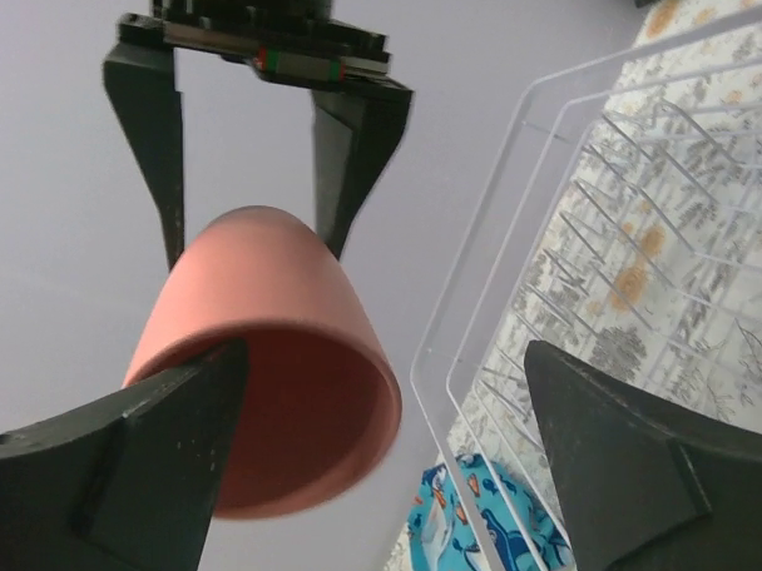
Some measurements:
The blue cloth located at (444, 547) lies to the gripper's right.
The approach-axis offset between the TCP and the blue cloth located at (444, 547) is 22 millimeters.
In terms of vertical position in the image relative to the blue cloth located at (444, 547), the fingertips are further up.
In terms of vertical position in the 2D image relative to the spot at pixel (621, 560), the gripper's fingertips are further up.
